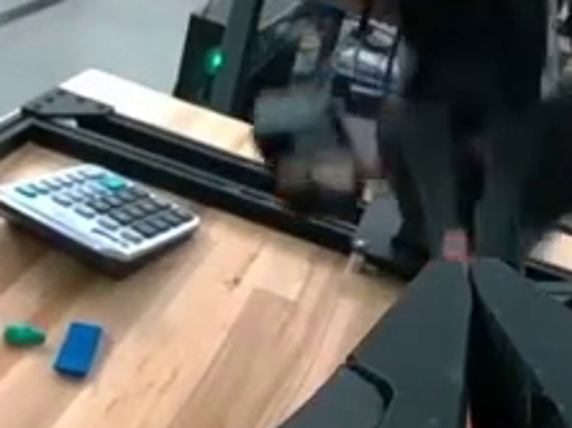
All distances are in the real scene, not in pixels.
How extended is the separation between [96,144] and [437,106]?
1.637ft

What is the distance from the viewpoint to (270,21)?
209.5cm

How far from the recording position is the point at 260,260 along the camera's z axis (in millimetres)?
701

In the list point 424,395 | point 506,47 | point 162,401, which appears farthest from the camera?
point 162,401

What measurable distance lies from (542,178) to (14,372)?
1.180ft

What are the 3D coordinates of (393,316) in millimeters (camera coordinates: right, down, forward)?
(11, 10, 86)

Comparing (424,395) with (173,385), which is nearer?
(424,395)

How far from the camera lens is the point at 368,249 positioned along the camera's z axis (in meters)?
0.72

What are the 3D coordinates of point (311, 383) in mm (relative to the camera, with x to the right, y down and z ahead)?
(20, 116, 587)

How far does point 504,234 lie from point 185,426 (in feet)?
0.93

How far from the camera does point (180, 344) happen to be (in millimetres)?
593

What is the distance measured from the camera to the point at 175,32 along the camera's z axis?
364.6 cm

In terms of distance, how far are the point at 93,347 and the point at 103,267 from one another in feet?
0.30

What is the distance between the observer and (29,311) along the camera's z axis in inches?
23.22

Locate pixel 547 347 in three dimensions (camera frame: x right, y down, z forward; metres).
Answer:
(0.025, 0.013, 0.076)

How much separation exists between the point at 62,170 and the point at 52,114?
0.351ft

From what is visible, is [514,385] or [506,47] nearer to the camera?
[514,385]

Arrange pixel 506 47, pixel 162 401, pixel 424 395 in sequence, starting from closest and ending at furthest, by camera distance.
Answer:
pixel 424 395, pixel 506 47, pixel 162 401

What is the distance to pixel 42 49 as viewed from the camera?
3.18 meters

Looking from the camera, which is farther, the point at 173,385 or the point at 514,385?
the point at 173,385

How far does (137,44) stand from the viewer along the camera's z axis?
11.271 feet

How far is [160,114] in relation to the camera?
0.88 meters

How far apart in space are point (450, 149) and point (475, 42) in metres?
0.04
